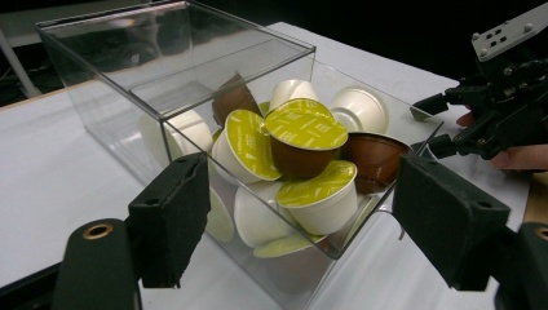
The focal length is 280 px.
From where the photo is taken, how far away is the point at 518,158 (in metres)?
0.316

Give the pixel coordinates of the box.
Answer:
(129, 71)

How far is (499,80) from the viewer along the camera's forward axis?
0.296 metres

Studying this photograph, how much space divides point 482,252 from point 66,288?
0.090m

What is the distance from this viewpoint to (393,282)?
0.826 feet

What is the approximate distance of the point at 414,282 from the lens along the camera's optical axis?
0.829 feet

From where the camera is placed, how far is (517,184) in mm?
356

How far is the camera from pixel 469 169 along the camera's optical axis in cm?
37.1

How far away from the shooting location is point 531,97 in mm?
288

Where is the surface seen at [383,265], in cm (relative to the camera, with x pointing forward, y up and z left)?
(26.3, -10.4, -10.2)

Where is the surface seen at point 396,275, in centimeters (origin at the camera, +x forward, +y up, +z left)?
(25.6, -11.1, -11.2)

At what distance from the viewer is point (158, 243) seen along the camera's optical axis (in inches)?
2.77
